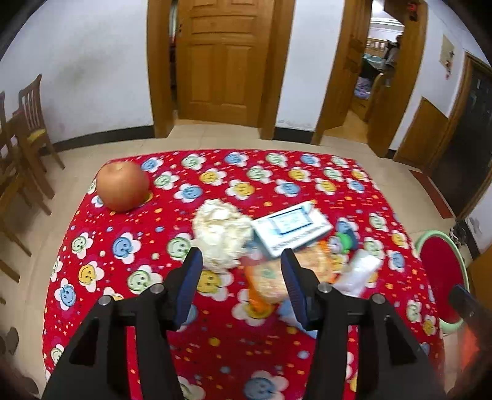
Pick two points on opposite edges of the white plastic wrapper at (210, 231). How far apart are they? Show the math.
Real size ≈ 5.8 cm
Opposite edges: (192, 222), (245, 249)
Apparent size = √((245 - 192)² + (249 - 222)²) = 59 px
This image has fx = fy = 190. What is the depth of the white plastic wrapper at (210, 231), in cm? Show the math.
Depth = focal length · real size / apparent size = 190 · 5.8 / 59 = 18.7 cm
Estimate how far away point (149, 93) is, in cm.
110.7
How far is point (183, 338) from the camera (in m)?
0.13
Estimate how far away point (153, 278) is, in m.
0.17
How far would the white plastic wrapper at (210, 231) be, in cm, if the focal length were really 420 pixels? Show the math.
Depth = focal length · real size / apparent size = 420 · 5.8 / 59 = 41.3 cm
